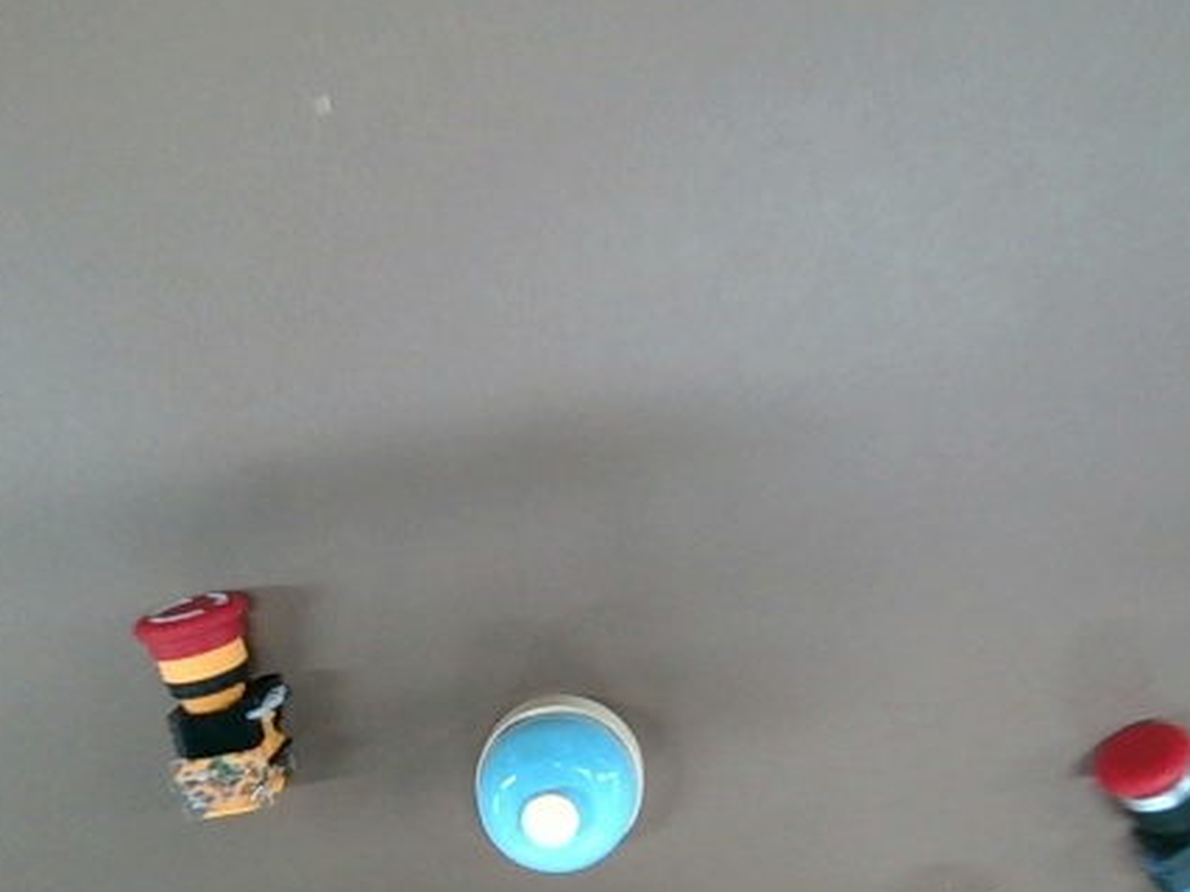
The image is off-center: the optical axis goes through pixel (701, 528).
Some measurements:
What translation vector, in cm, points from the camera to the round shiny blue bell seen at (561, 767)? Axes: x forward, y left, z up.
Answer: (38.8, 5.0, -8.6)
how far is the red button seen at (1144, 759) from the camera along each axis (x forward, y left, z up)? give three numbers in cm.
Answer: (40.3, -16.7, -8.7)
